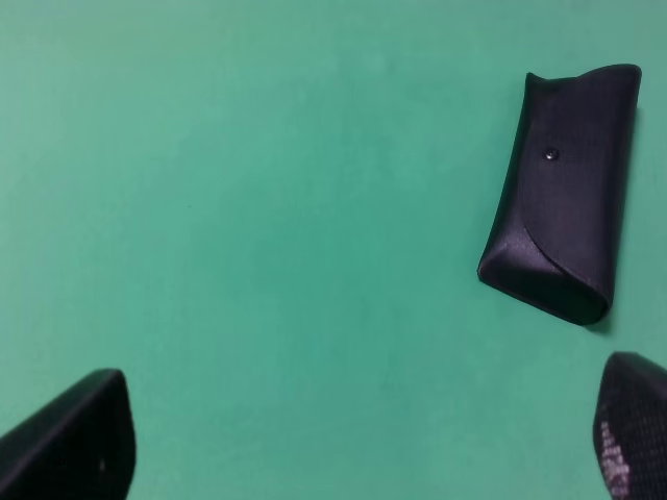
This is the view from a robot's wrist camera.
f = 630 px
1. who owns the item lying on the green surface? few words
Can't tell from the photo.
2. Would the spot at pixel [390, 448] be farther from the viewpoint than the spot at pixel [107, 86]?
No
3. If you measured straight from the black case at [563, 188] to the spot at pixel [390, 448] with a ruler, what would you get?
It's about 18.0cm.
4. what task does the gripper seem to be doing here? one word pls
Grasping
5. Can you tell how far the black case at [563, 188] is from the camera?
I'd say 37.2cm.
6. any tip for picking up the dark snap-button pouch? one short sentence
Grip it gently across its narrow width so it doesn't get crushed.
